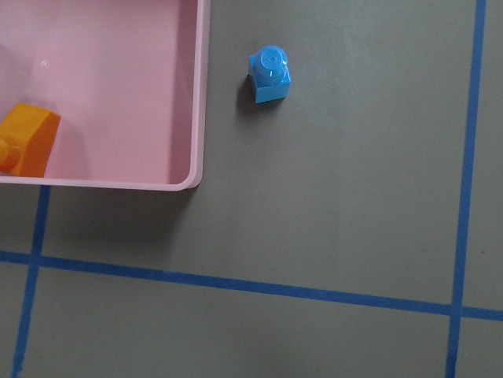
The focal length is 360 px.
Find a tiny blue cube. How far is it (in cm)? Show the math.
Pixel: (269, 72)
Edge pixels: (250, 76), (288, 69)
Apparent size = √((288 − 250)² + (76 − 69)²) = 39 px
Real size ≈ 3.3 cm
Depth = focal length × real size ÷ apparent size = 360 × 3.3 ÷ 39 = 30.5 cm
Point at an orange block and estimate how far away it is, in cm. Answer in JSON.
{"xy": [28, 129], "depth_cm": 31.1}
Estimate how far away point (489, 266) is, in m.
0.340
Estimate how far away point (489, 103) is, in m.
0.353
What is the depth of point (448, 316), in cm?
33.5
